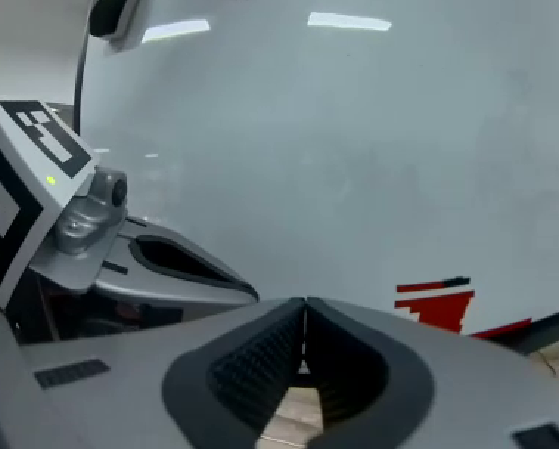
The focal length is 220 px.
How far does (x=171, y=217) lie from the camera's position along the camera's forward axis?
0.287 meters

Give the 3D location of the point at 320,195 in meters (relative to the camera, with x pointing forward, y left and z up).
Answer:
(0.234, -0.044, 0.030)

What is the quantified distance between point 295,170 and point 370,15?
0.659ft

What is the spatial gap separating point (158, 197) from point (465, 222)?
38.2cm

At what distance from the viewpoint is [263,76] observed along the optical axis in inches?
8.46

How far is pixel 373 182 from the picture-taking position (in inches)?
8.56

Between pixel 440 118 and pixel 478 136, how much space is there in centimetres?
5.1

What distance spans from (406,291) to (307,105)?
242 millimetres

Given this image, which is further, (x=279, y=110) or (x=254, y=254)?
(x=254, y=254)

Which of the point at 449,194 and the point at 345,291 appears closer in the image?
the point at 449,194

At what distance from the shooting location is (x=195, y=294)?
12.4cm

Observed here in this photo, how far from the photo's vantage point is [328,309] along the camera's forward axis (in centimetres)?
10.2

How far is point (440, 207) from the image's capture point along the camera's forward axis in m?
0.206

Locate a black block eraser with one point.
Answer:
(115, 5)

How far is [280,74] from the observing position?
21.0 cm

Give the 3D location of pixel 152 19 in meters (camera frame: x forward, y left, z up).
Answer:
(0.225, 0.199, 0.290)

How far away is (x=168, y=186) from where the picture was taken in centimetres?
27.7
